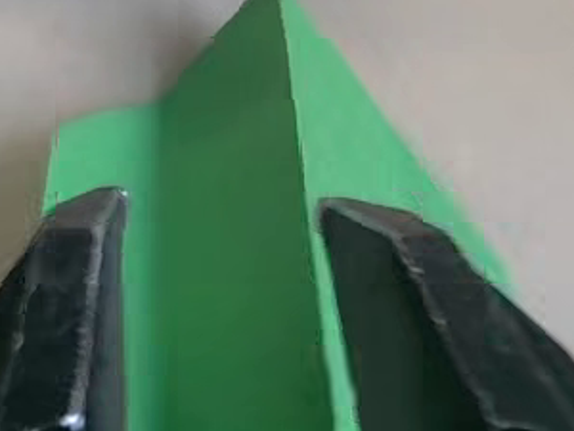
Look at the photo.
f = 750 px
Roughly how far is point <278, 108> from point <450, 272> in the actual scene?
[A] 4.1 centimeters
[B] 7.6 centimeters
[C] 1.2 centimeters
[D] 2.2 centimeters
B
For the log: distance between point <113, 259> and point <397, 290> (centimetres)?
2.9 centimeters.
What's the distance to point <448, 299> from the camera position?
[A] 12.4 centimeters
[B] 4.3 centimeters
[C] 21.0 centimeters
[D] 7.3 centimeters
D
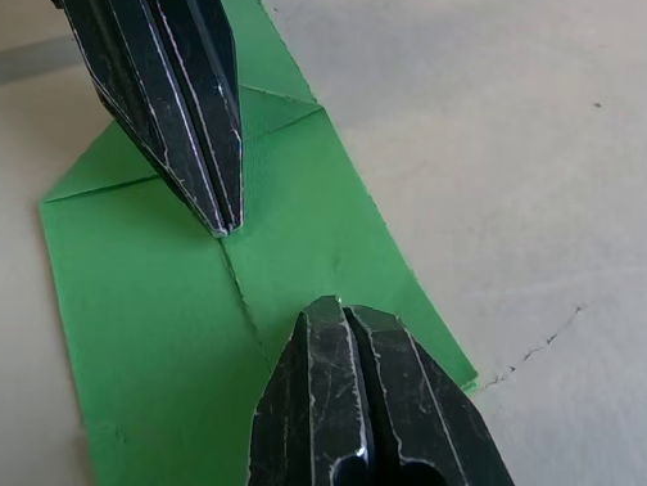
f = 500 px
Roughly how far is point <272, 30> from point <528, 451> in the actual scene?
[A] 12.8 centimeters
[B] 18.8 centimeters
A
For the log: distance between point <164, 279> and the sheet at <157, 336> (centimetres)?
1.3 centimeters.
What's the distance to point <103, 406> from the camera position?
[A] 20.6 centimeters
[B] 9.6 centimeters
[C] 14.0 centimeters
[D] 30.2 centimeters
B
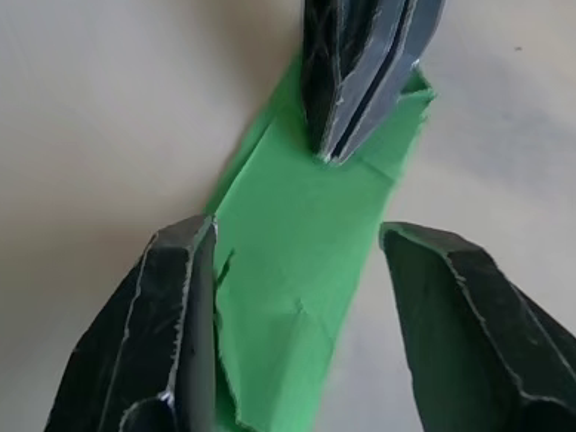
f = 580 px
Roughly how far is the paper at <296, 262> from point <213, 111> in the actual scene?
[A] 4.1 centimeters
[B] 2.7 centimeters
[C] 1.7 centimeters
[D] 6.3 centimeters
A
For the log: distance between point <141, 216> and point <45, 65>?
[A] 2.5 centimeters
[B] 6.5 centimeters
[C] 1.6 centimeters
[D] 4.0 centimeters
D
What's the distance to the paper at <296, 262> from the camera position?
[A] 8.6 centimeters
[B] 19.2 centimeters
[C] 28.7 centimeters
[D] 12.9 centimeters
D
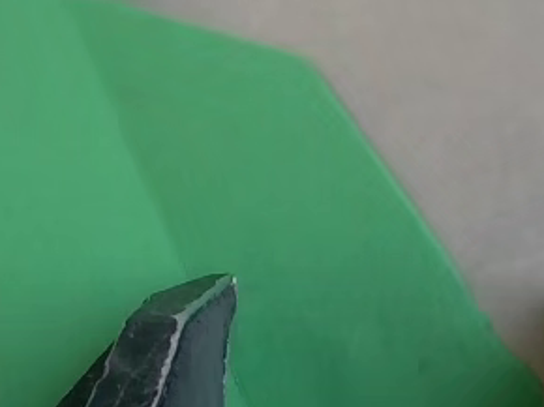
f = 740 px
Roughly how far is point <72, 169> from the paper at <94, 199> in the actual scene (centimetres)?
0.6 centimeters.
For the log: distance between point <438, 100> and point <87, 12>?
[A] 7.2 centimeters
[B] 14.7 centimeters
A
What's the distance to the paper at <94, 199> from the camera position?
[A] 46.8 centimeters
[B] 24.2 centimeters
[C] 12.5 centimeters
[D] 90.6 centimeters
C
